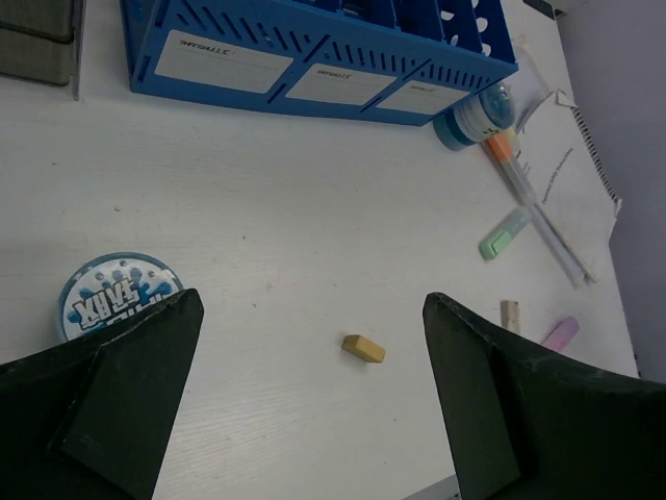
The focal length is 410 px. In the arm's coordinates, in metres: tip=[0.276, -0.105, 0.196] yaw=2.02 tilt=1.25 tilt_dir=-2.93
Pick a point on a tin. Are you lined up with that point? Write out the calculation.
Tin: at (109, 291)
Spot straight below the gripper: (177, 335)
Error right in the image: about -0.054 m
Error up in the image: about 0.014 m
Image right, in the arm's axes = (cos(yaw), sin(yaw)) = (cos(2.02), sin(2.02)) = (-0.434, 0.901)
Image up, in the arm's axes = (-sin(yaw), cos(yaw)) = (-0.901, -0.434)
Move = error right * image right + error up * image up = -0.054 * (-0.434, 0.901) + 0.014 * (-0.901, -0.434) = (0.011, -0.055) m
Goal = tip + move = (0.276, -0.105) + (0.011, -0.055) = (0.287, -0.160) m
Length of the move = sqrt(0.011^2 + (-0.055)^2) = 0.056 m
Lined up (within 0.02 m)? 0.056 >= 0.02, so no
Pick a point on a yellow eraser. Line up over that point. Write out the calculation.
Yellow eraser: at (364, 348)
Spot straight below the gripper: (177, 335)
Error right in the image: about 0.152 m
Error up in the image: about -0.005 m
Image right, in the arm's axes = (cos(yaw), sin(yaw)) = (cos(2.02), sin(2.02)) = (-0.434, 0.901)
Image up, in the arm's axes = (-sin(yaw), cos(yaw)) = (-0.901, -0.434)
Move = error right * image right + error up * image up = 0.152 * (-0.434, 0.901) + (-0.005) * (-0.901, -0.434) = (-0.061, 0.139) m
Goal = tip + move = (0.276, -0.105) + (-0.061, 0.139) = (0.215, 0.034) m
Length of the move = sqrt((-0.061)^2 + 0.139^2) = 0.152 m
Already lined up (within 0.02 m)? 0.152 >= 0.02, so no
